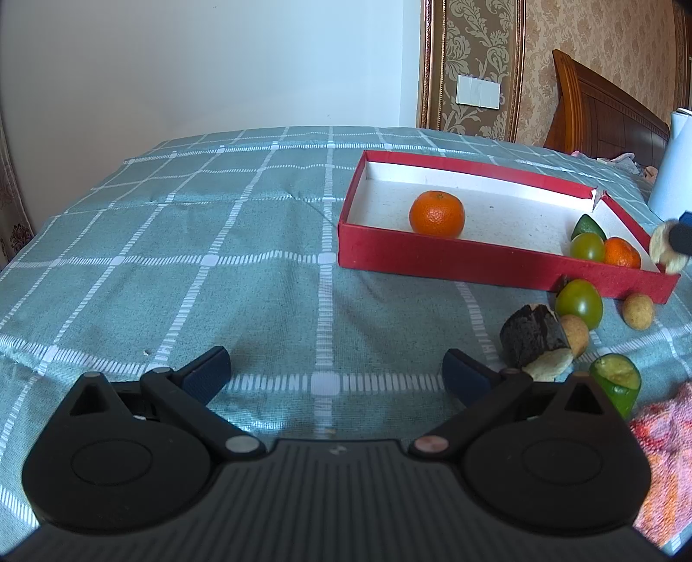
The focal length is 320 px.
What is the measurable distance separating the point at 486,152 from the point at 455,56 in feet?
1.469

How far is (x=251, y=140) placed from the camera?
1.786ft

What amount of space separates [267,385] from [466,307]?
0.127m

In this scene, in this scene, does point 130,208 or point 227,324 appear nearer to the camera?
point 227,324

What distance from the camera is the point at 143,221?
0.919 feet

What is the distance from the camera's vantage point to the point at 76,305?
0.592ft

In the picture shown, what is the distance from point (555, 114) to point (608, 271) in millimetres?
1180

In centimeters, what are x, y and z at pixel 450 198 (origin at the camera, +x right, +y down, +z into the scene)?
(8.6, -5.8, 23.2)

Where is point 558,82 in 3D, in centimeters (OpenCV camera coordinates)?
(86.7, -75.1, 87.5)

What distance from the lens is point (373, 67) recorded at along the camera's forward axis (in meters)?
0.770

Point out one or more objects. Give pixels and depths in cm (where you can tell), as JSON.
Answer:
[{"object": "green checked tablecloth", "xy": [242, 267], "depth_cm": 22.1}, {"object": "pink towel", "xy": [666, 445]}, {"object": "green tomato", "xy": [587, 247], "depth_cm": 20.4}, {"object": "cut green fruit", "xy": [616, 382]}]

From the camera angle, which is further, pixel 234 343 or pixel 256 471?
pixel 234 343

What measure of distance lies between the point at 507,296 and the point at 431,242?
0.217 ft

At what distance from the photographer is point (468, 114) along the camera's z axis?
83.5 centimetres

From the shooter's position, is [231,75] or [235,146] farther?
[231,75]

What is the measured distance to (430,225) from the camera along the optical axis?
22.8 centimetres

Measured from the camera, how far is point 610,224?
0.924ft

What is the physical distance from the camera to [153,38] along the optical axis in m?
0.552
